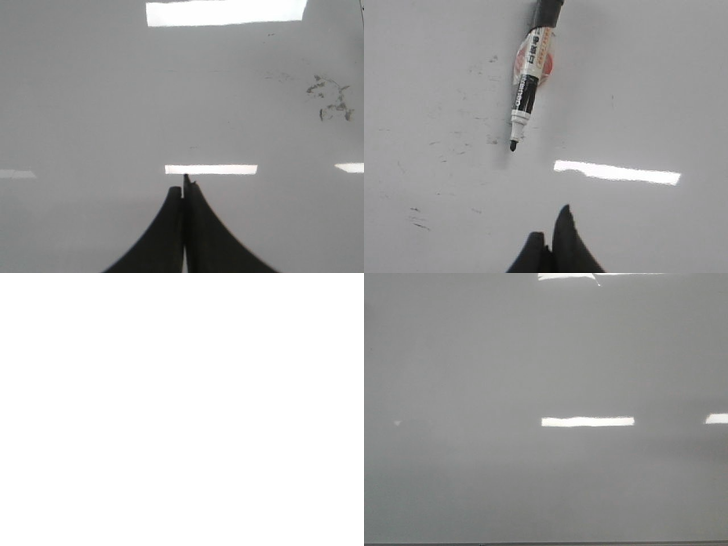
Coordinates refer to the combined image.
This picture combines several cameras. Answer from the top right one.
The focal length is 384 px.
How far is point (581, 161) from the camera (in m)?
0.322
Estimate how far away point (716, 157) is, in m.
0.331
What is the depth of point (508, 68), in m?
0.322
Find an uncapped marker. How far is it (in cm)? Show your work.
Location: (531, 73)
Edge pixels: (513, 71), (548, 77)
Size in the image = sqrt((548 - 513)**2 + (77 - 71)**2) = 36 px
Real size ~ 2.9 cm
Depth = focal length * real size / size in the image = 384 * 2.9 / 36 = 30.9 cm
